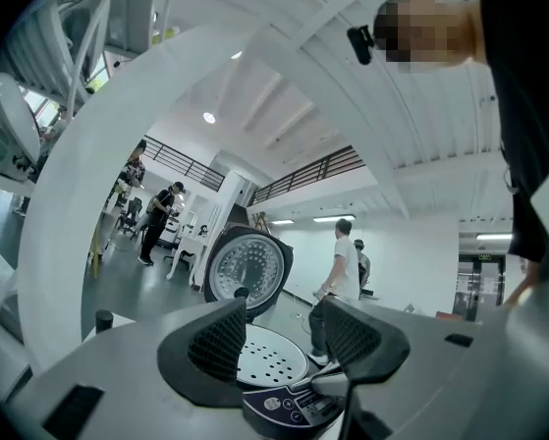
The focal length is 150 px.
Operator: closer one? the spot at 296,317 / the spot at 211,134
Robot: The spot at 296,317, it seems.
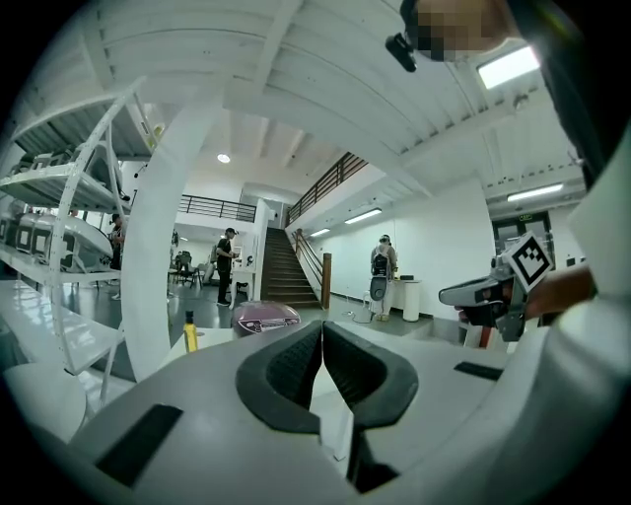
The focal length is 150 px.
Operator: closer one? the spot at 441,250 / the spot at 299,165
Robot: The spot at 441,250, it seems.
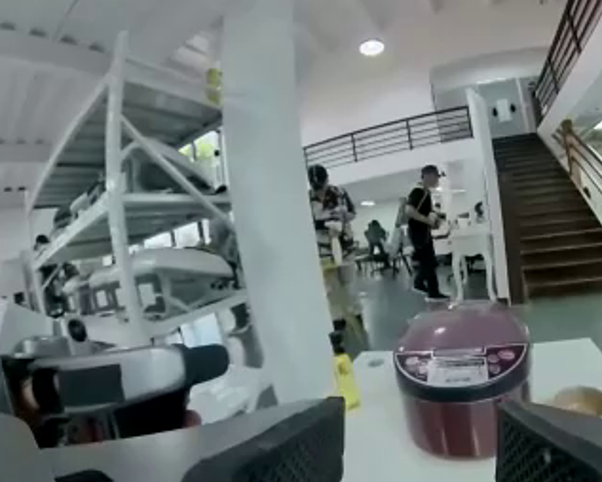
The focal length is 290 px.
Operator: closer one? the spot at 515,103 / the spot at 306,317
Robot: The spot at 306,317, it seems.
